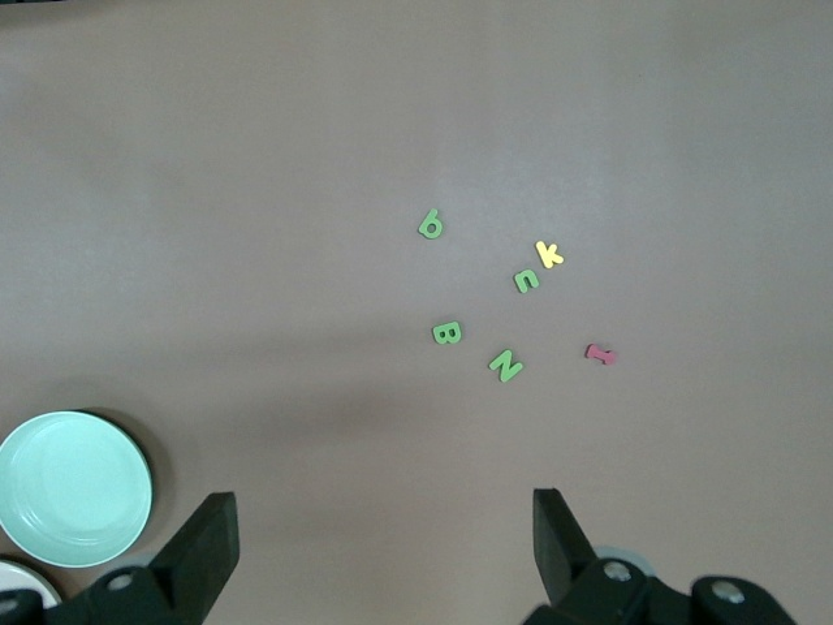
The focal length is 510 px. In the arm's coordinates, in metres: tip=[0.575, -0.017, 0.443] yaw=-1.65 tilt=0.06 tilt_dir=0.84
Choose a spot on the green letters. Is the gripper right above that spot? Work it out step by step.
Green letters: pixel (447, 335)
Going straight down, the gripper lands at: (424, 333)
Error right in the picture ≈ 0.027 m
Error up in the picture ≈ -0.002 m
Picture right, in the arm's axes = (cos(yaw), sin(yaw)) = (cos(-1.65), sin(-1.65)) = (-0.079, -0.997)
Picture up, in the arm's axes = (-sin(yaw), cos(yaw)) = (0.997, -0.079)
Move = error right × picture right + error up × picture up = 0.027 × (-0.079, -0.997) + (-0.002) × (0.997, -0.079) = (-0.004, -0.027) m
Goal = tip + move = (0.575, -0.017) + (-0.004, -0.027) = (0.571, -0.044) m
Distance to move = √((-0.004)² + (-0.027)²) = 0.027 m
Lined up (within 0.02 m)? 0.027 ≥ 0.02, so no
